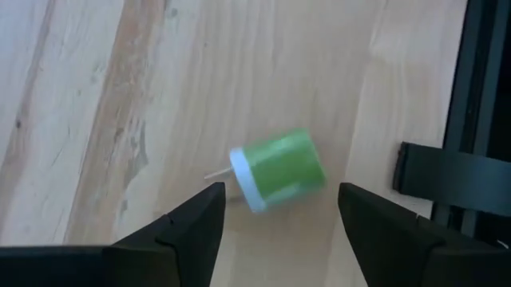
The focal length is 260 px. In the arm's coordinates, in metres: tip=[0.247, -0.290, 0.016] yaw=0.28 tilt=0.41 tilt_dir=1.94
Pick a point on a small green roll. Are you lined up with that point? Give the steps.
Small green roll: pixel (277, 168)
Spot straight below the gripper: (281, 191)
Error right in the image ~ -0.001 m
Error up in the image ~ 0.010 m
Image right, in the arm's axes = (cos(yaw), sin(yaw)) = (cos(0.28), sin(0.28)) = (0.961, 0.276)
Image up, in the arm's axes = (-sin(yaw), cos(yaw)) = (-0.276, 0.961)
Move = error right * image right + error up * image up = -0.001 * (0.961, 0.276) + 0.010 * (-0.276, 0.961) = (-0.004, 0.009) m
New position = tip + move = (0.247, -0.290) + (-0.004, 0.009) = (0.243, -0.281) m
Length of the move = sqrt((-0.004)**2 + 0.009**2) = 0.010 m
Lined up (within 0.02 m)? 0.010 < 0.02, so yes
